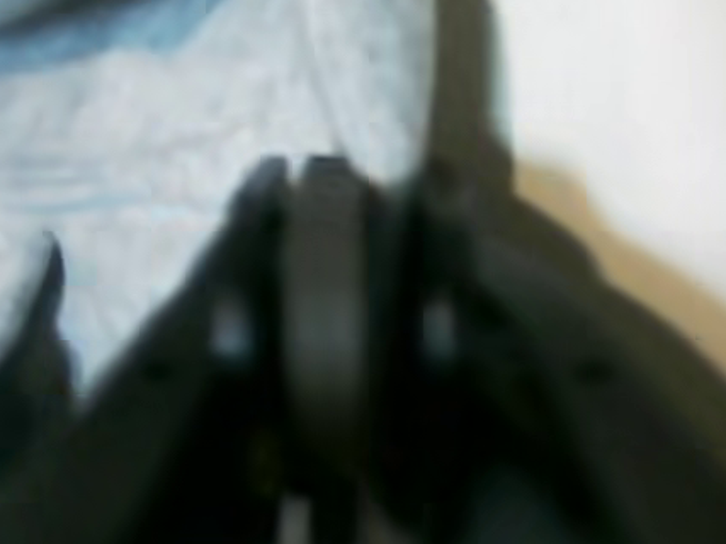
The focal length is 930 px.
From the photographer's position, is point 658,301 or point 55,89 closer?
point 658,301

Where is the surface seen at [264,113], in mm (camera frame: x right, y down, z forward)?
(-13, -21, 122)

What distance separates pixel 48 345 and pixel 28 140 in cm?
3.2

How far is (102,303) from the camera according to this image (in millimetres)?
142

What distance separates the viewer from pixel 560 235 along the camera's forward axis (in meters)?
0.11

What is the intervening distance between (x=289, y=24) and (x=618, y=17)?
0.04 meters

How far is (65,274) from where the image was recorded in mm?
145

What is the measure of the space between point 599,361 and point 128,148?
81 mm

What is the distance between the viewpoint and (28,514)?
6.6 centimetres

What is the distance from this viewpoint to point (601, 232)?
4.14 inches

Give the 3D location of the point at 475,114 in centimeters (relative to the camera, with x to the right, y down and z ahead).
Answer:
(1.3, -1.8, 10.7)

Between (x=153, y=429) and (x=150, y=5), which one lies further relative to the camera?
(x=150, y=5)

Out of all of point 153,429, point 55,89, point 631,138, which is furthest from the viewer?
point 55,89

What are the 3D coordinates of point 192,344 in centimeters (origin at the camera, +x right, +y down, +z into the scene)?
(-1.5, 0.7, 8.5)

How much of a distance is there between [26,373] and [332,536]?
3.00 inches

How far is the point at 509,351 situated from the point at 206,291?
0.03 m

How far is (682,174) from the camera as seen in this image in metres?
0.10

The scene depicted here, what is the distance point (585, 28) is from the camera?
104 millimetres

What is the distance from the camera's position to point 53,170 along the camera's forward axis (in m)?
0.14

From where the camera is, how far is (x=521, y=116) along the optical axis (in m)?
0.11

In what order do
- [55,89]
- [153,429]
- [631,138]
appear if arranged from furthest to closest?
[55,89] → [631,138] → [153,429]
